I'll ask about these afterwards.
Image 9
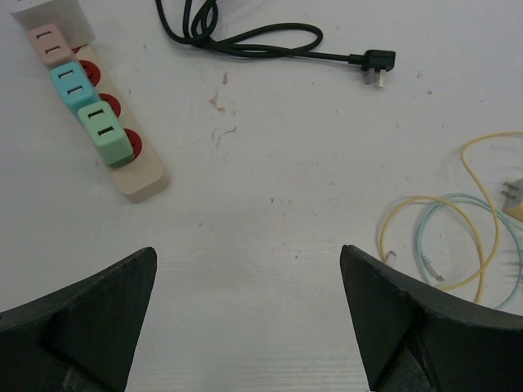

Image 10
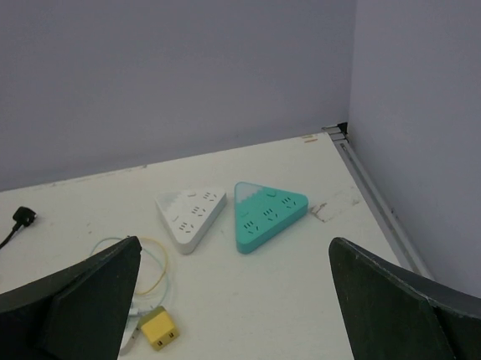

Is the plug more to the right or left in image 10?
left
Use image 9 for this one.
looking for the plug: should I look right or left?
right
